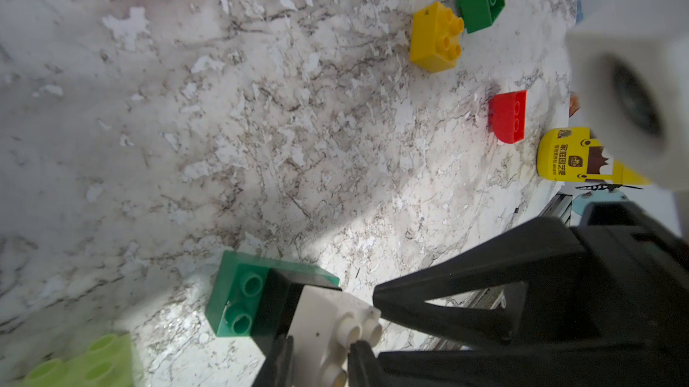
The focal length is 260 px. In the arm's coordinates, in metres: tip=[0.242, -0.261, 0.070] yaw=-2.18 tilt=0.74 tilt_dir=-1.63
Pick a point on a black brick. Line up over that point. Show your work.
Black brick: pixel (276, 295)
Where the gripper would land: (318, 350)
Offset right in the image ≈ -0.002 m
Offset up in the image ≈ 0.011 m
Image right, in the arm's axes = (cos(yaw), sin(yaw)) = (cos(-2.18), sin(-2.18)) = (-0.572, -0.820)
Image up, in the arm's axes = (-sin(yaw), cos(yaw)) = (0.820, -0.572)
Move = offset right × image right + offset up × image up = -0.002 × (-0.572, -0.820) + 0.011 × (0.820, -0.572) = (0.010, -0.005) m
New position = tip + move = (0.242, -0.261) + (0.010, -0.005) = (0.252, -0.266) m
Distance to move = √(0.010² + (-0.005)²) = 0.011 m
Lined up to begin with (within 0.02 m)? 0.011 < 0.02, so yes
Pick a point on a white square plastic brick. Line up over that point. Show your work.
White square plastic brick: pixel (321, 311)
Where the gripper would land: (318, 350)
Offset right in the image ≈ 0.001 m
Offset up in the image ≈ 0.014 m
Image right, in the arm's axes = (cos(yaw), sin(yaw)) = (cos(-2.18), sin(-2.18)) = (-0.572, -0.820)
Image up, in the arm's axes = (-sin(yaw), cos(yaw)) = (0.820, -0.572)
Move = offset right × image right + offset up × image up = 0.001 × (-0.572, -0.820) + 0.014 × (0.820, -0.572) = (0.011, -0.009) m
New position = tip + move = (0.242, -0.261) + (0.011, -0.009) = (0.253, -0.270) m
Distance to move = √(0.011² + (-0.009)²) = 0.014 m
Lined up to begin with (within 0.02 m)? 0.014 < 0.02, so yes
